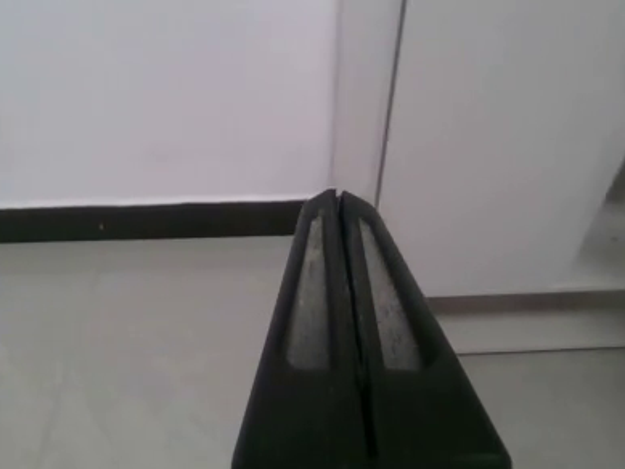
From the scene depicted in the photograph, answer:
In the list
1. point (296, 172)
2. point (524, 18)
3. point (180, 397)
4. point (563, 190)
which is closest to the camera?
point (524, 18)

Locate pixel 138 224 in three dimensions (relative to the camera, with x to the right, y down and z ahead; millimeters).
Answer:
(-280, -17, 826)

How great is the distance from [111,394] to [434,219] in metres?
0.459

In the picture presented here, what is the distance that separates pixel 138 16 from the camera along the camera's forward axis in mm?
640

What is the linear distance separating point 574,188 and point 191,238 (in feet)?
1.854

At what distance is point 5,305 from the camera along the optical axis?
0.746m

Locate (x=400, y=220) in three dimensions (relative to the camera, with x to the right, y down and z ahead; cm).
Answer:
(9.0, -1.4, 55.3)

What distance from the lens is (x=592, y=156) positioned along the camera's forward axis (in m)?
0.522

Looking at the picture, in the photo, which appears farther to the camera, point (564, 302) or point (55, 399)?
point (564, 302)

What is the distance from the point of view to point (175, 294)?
0.780 metres

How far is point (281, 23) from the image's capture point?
662 mm

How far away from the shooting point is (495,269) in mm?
624

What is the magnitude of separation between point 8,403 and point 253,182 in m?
0.447

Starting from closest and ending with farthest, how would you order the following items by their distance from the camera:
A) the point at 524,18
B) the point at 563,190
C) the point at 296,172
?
the point at 524,18 → the point at 563,190 → the point at 296,172

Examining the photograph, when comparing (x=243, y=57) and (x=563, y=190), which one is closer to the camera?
(x=563, y=190)

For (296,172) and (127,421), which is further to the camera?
(296,172)

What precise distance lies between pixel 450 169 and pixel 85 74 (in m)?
0.486

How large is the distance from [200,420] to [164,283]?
0.229 metres

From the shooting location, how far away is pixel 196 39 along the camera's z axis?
0.664 metres

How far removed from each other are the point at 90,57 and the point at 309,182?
0.354m

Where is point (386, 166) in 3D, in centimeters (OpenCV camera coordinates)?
(6.9, -6.5, 50.4)

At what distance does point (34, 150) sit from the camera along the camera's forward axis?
0.737 meters

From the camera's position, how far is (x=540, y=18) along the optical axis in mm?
426
